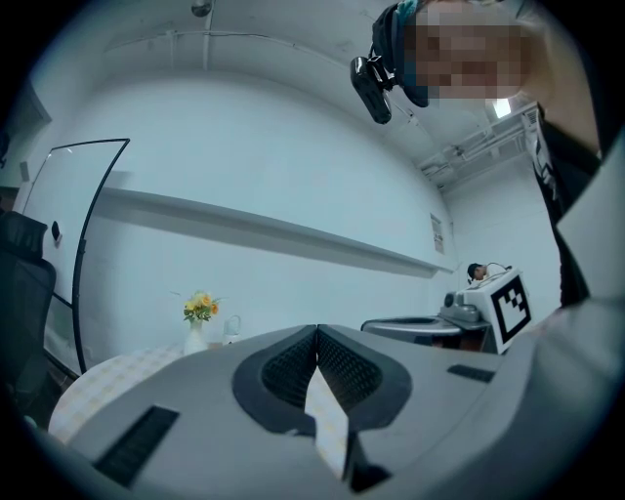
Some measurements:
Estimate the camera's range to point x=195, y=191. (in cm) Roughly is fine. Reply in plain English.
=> Looks like 58 cm.
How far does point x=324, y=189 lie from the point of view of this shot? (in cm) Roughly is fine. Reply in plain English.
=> Approximately 89 cm.
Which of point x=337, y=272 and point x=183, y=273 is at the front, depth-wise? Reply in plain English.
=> I'd say point x=183, y=273.
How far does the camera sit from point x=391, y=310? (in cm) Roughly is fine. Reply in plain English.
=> Depth: 114 cm.
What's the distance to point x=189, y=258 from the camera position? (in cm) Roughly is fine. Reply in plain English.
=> 64 cm or so.
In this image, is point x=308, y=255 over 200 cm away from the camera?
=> No.
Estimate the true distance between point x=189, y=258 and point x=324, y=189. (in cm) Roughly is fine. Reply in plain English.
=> Close to 87 cm.
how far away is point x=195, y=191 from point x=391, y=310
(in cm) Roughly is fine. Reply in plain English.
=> Looks like 159 cm.
